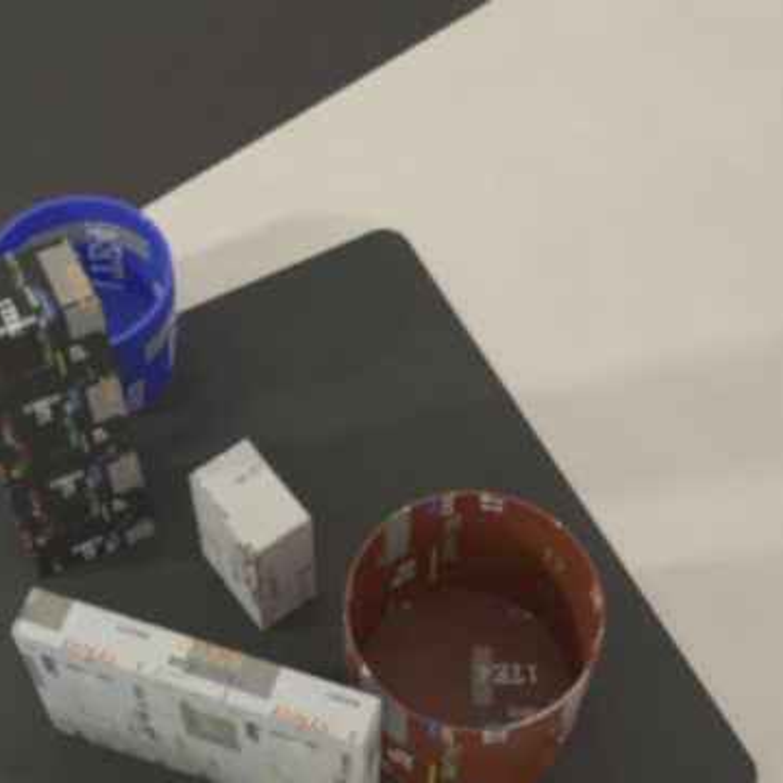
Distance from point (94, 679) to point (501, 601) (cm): 15.9 cm
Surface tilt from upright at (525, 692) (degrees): 90°
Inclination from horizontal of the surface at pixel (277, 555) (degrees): 89°
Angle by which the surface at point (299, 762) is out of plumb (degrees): 0°
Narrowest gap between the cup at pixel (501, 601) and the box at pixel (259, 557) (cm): 2.4 cm
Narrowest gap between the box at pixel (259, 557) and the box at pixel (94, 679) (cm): 4.2 cm
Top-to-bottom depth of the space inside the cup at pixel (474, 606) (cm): 7.2 cm
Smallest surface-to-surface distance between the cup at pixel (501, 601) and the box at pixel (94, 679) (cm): 0.5 cm
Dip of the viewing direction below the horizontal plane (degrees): 59°
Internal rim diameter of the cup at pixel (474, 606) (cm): 8.0 cm
